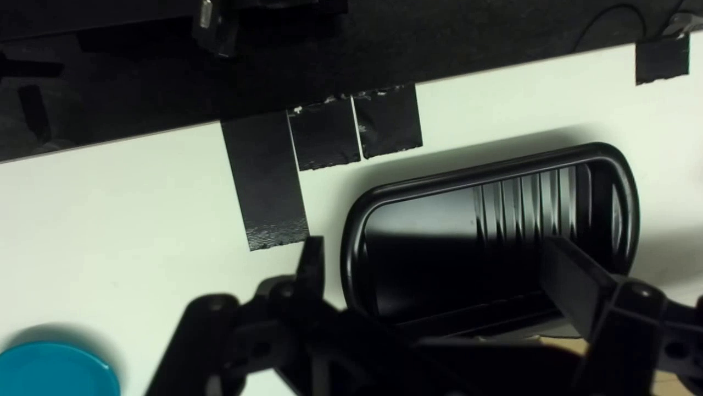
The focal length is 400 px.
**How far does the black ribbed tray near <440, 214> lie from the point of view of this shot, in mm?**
349 mm

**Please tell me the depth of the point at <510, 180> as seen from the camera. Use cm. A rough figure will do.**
35 cm

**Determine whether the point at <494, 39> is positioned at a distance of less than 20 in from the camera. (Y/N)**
N

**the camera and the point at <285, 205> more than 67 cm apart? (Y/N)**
N

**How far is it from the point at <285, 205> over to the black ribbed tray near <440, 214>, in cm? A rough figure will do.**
13 cm

